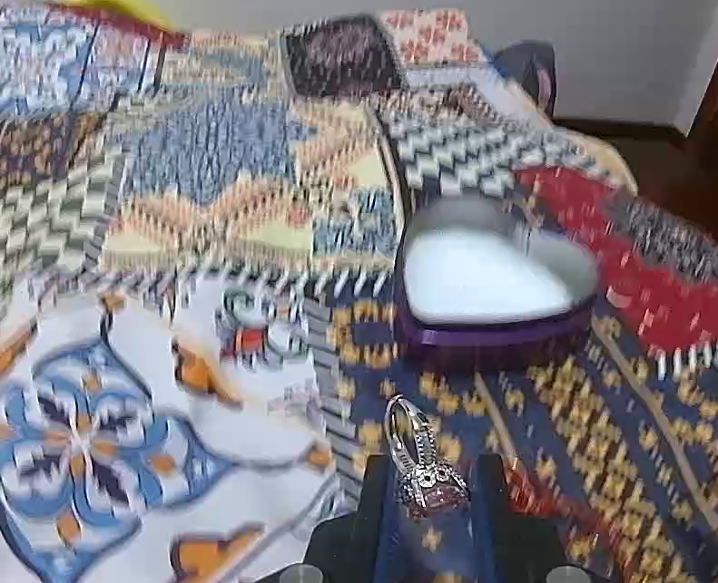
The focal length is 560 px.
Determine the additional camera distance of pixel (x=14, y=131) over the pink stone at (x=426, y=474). Depth difference is 29.5 centimetres.
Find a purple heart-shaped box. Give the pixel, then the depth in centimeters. (x=494, y=292), 25.5 centimetres
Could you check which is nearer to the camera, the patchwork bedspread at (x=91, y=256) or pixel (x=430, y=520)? Closer: pixel (x=430, y=520)
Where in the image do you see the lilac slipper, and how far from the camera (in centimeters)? I can't see the lilac slipper here.
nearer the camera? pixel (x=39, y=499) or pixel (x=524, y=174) It's pixel (x=39, y=499).
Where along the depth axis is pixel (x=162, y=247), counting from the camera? Approximately 28.5 centimetres.
